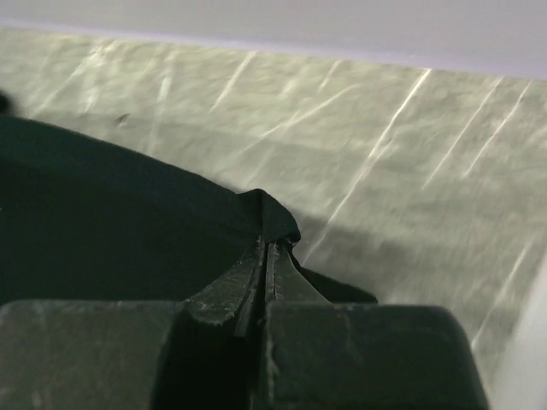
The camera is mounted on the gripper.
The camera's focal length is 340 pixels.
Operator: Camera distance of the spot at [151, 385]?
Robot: Maybe 3 cm.
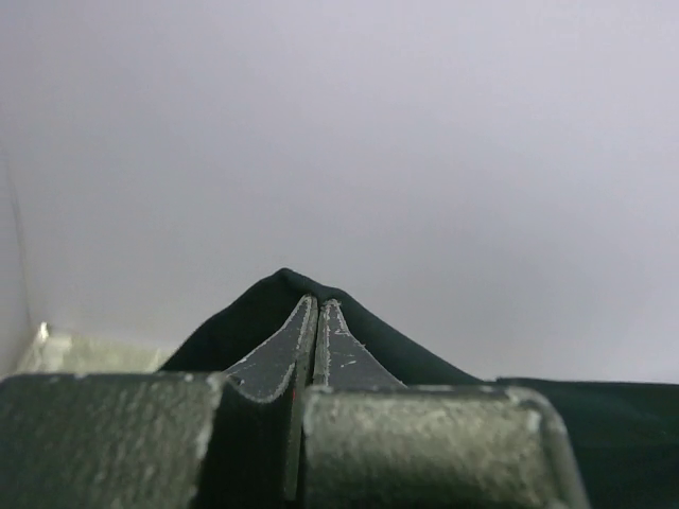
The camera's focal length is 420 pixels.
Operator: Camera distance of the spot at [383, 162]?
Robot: Maybe 43 cm.
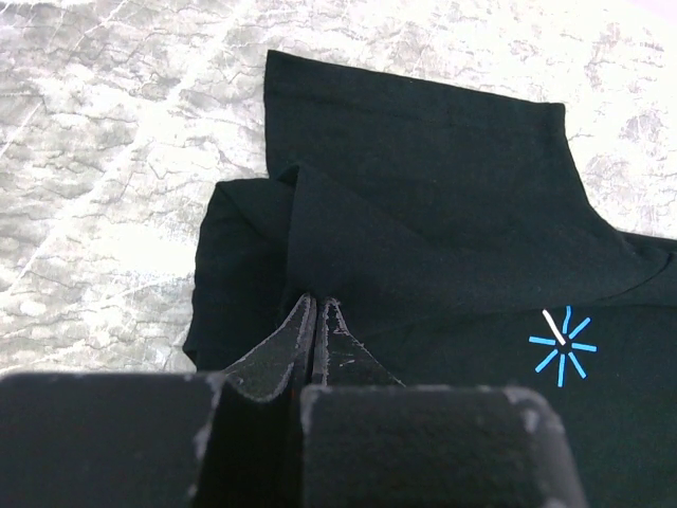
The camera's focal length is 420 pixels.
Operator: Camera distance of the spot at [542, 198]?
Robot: Maybe 26 cm.
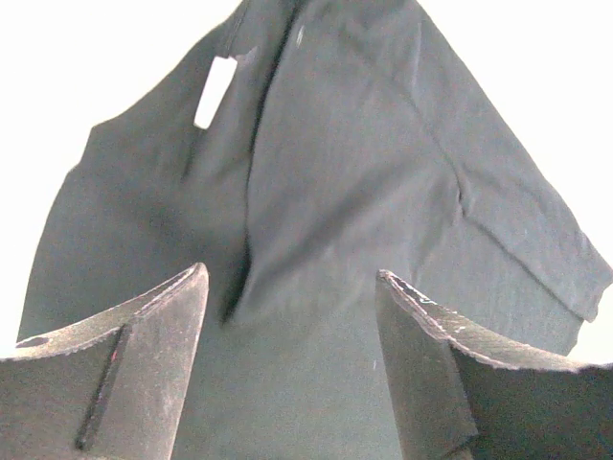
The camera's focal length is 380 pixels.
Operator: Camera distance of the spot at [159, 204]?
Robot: Maybe 22 cm.
